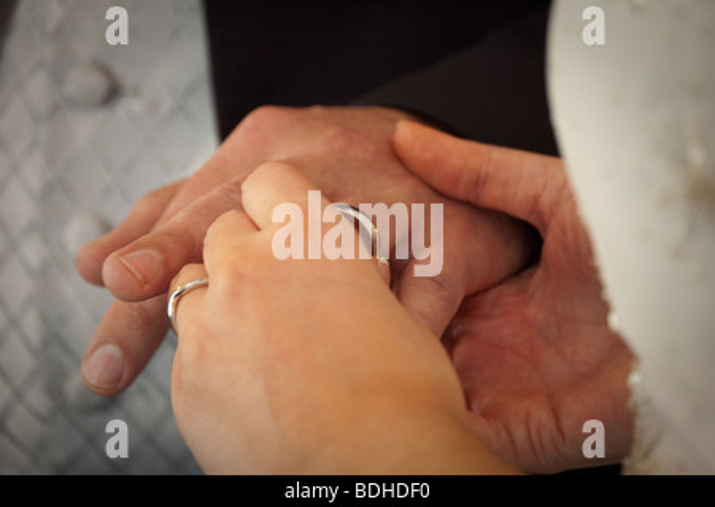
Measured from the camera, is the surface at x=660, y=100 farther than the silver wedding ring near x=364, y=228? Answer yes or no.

No.

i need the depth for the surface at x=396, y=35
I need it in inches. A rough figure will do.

17 in.

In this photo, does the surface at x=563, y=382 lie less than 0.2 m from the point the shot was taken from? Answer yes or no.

No.

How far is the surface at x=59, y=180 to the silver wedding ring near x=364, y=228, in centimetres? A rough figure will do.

11 cm.

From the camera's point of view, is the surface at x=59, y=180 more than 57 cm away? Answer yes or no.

No.

